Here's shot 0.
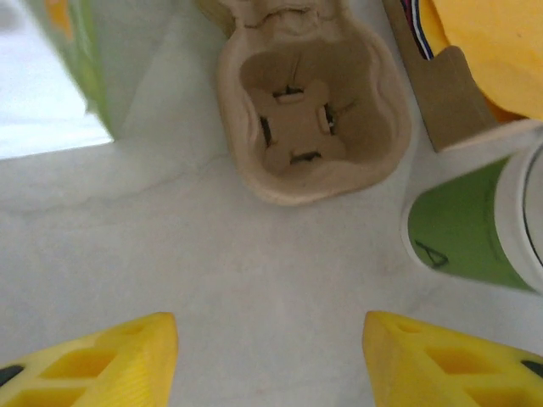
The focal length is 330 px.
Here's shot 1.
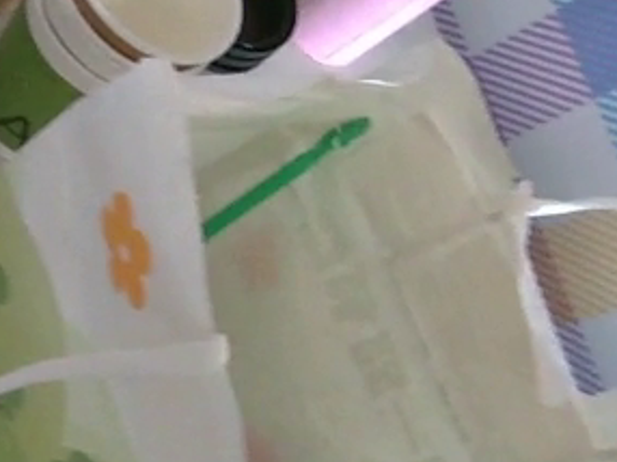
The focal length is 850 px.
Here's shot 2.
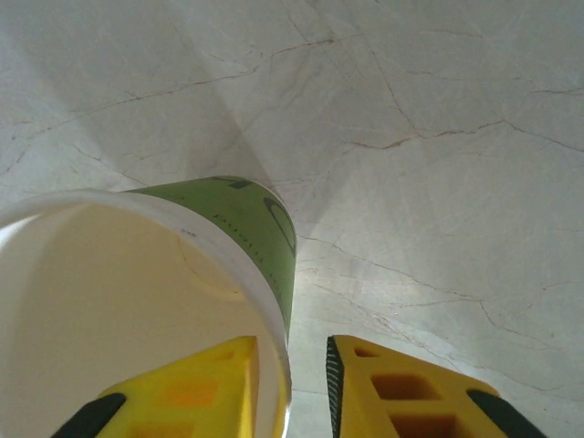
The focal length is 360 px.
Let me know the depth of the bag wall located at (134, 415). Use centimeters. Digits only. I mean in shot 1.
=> 19.5
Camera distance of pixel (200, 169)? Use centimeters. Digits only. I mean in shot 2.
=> 18.0
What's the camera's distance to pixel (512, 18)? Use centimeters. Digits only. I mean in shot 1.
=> 82.1
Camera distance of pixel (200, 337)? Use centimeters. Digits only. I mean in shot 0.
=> 21.3
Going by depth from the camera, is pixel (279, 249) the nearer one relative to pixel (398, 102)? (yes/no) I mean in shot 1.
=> no
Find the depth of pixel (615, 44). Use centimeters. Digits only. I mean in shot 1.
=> 76.4
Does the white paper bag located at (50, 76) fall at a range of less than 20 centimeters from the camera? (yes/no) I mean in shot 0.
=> yes
